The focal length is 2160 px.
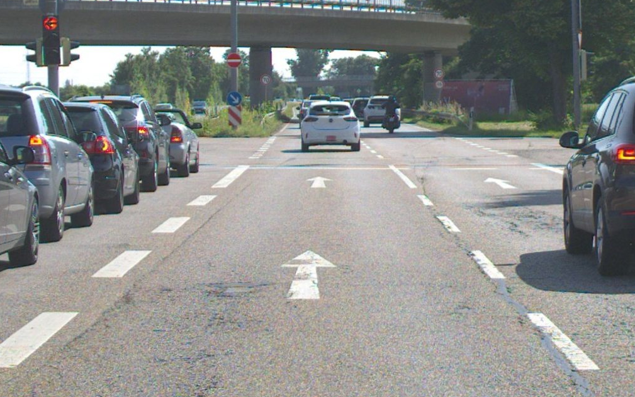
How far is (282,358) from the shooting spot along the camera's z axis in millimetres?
12444

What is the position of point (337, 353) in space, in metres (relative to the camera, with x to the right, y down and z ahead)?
(0.12, 0.90, 12.66)

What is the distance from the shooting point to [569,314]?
15.0 metres

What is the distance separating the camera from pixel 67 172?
22.2 metres

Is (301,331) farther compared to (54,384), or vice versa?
(301,331)

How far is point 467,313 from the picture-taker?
591 inches

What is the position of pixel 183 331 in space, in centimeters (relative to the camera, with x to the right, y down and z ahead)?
(-86, 84, 1391)

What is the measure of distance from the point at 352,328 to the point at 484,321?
3.41 feet

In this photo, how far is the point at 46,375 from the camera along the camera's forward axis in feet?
38.6

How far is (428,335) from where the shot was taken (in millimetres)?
13676

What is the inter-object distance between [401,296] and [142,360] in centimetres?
424

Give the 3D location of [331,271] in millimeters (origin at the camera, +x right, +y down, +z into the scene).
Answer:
(121, 622, 18518)

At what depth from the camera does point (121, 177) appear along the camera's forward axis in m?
27.9

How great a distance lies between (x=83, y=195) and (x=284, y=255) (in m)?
3.64

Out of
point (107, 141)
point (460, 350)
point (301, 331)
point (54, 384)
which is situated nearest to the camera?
point (54, 384)

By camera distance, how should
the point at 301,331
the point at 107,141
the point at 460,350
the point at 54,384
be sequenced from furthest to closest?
the point at 107,141
the point at 301,331
the point at 460,350
the point at 54,384

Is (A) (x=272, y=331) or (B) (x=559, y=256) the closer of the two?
(A) (x=272, y=331)

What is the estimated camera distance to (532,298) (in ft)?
53.3

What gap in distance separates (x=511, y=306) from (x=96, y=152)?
935 cm

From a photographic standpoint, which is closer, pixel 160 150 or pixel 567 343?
pixel 567 343

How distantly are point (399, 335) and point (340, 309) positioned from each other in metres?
1.63

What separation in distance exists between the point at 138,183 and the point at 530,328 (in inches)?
582

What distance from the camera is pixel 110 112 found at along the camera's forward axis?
28102mm
